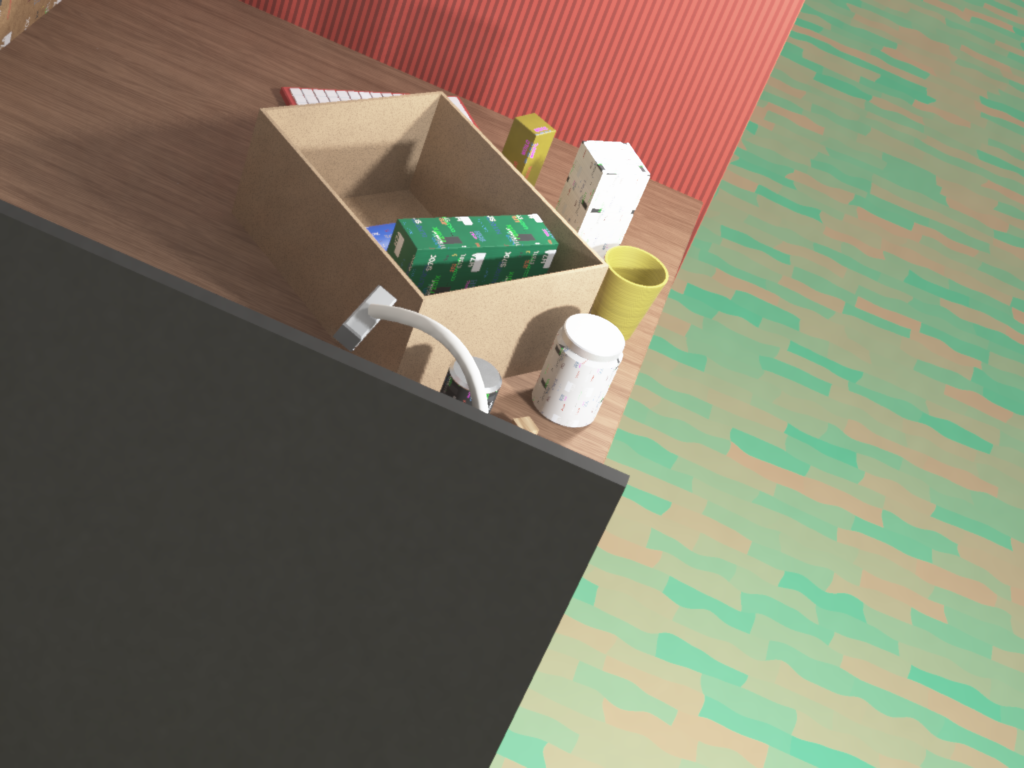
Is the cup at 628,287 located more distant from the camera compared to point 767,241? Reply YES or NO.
NO.
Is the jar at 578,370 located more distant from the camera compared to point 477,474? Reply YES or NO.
YES.
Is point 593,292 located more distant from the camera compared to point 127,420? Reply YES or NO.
YES.
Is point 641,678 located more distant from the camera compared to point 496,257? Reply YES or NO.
YES.
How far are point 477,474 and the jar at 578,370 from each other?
0.48 m.
